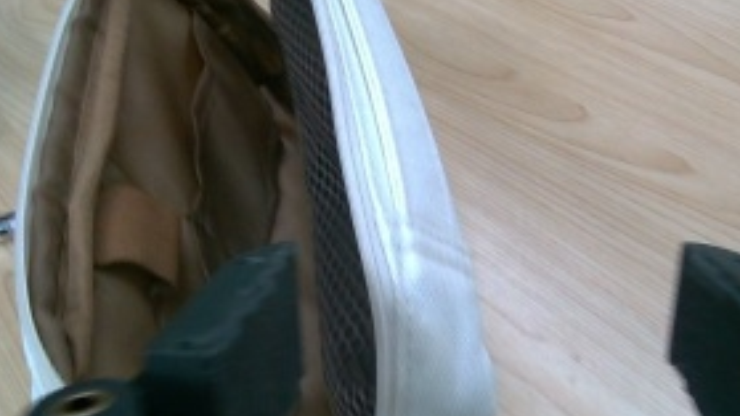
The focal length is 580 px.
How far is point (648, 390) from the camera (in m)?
0.194
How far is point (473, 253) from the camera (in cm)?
23.0
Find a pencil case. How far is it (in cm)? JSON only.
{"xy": [232, 136], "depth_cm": 22.2}
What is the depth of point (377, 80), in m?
0.133
